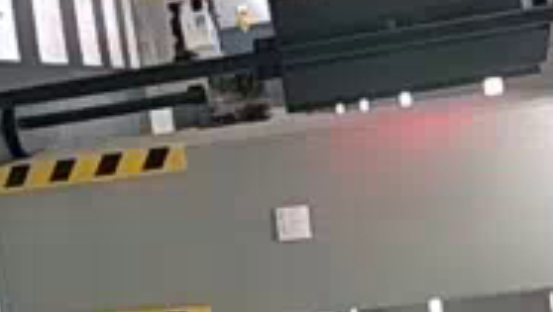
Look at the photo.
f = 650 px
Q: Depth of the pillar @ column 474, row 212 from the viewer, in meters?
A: Its depth is about 2.581 m.
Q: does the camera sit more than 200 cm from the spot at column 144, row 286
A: Yes.
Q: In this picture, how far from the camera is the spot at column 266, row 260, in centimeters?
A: 256.2 cm, roughly.
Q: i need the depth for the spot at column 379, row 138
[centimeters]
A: 253.6 cm.
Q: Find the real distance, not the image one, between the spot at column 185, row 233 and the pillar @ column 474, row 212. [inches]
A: About 42.2 in, straight-line.
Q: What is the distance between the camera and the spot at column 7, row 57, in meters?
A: About 2.753 m from the camera.
